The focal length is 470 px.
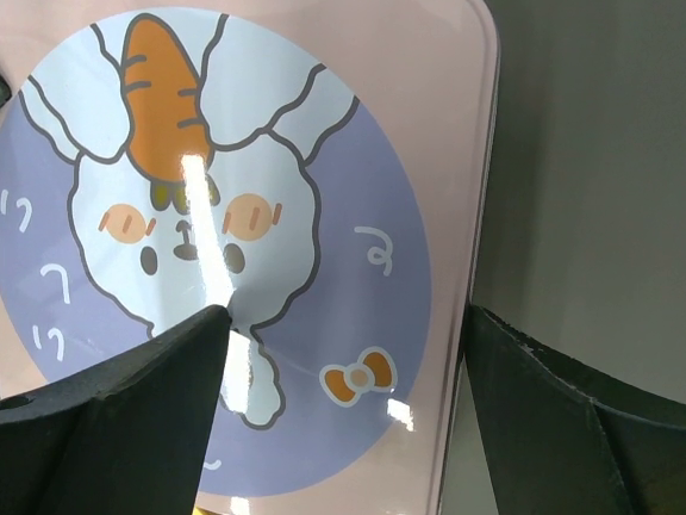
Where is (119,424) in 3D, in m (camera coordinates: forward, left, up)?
(0.079, 0.038, -0.028)

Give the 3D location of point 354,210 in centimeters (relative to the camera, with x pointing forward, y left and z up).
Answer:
(13.1, -0.3, 1.3)

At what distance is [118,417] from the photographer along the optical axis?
7.9 centimetres

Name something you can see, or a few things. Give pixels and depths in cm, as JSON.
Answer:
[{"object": "lilac circle", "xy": [381, 177], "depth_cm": 12.7}, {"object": "white cartoon rabbit", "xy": [192, 225], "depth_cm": 14.7}, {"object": "orange carrot", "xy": [161, 75], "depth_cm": 13.9}, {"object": "orange bow", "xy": [357, 377], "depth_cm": 14.0}]

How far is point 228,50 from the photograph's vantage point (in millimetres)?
131

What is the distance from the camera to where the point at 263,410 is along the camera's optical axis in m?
0.153

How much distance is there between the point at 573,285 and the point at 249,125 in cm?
12.0

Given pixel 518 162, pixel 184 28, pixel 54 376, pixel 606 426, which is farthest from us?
pixel 54 376

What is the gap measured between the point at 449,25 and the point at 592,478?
10.3cm

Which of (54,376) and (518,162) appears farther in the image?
(54,376)

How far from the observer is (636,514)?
63 millimetres

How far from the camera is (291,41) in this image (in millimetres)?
125

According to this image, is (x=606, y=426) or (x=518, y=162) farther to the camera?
(x=518, y=162)

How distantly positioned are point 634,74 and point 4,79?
0.672 feet

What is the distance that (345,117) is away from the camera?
0.126 metres

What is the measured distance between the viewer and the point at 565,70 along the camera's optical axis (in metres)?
0.147

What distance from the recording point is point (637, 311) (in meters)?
0.155

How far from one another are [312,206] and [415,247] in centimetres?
3.1
